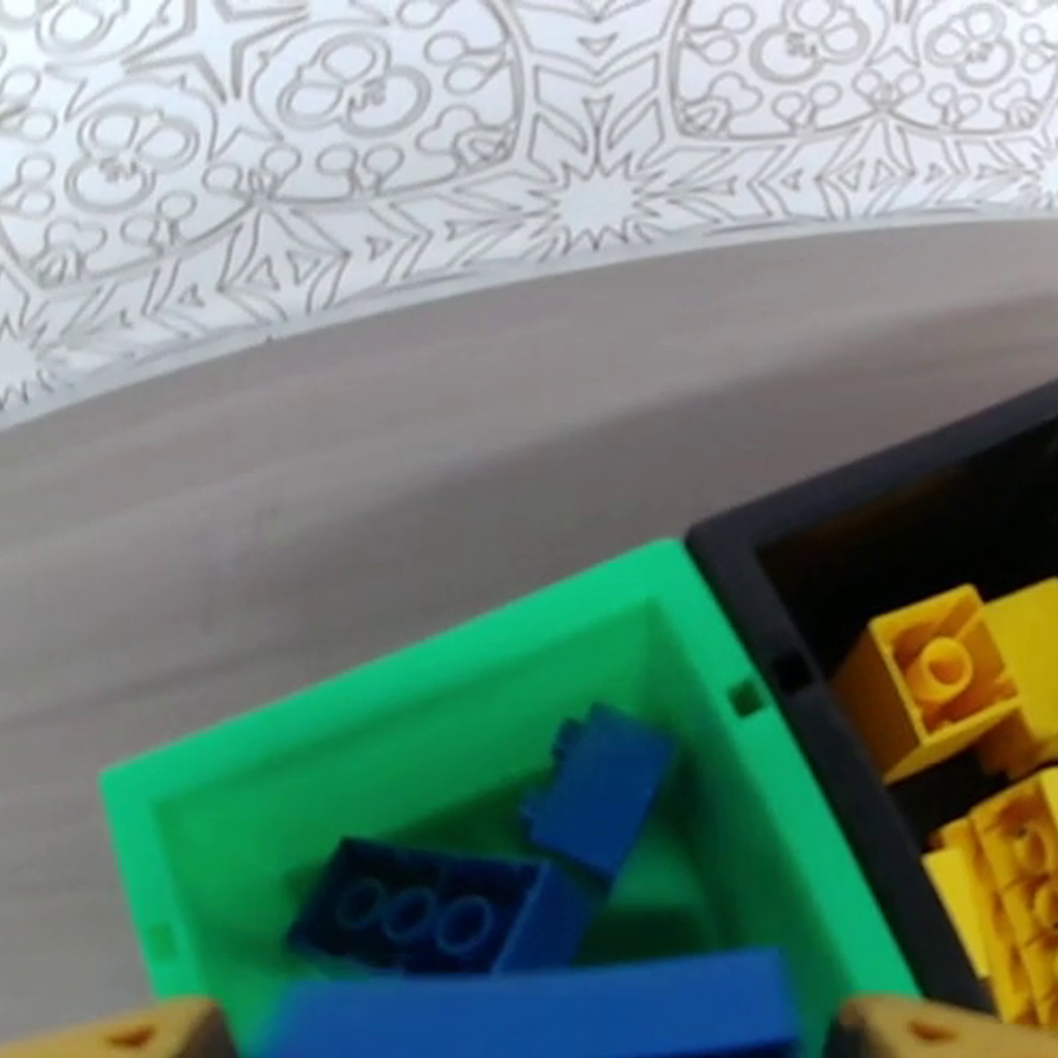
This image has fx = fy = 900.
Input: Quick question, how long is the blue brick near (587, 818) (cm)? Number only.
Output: 3.1
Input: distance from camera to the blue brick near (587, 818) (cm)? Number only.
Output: 17.3
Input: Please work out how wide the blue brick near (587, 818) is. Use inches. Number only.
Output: 0.8
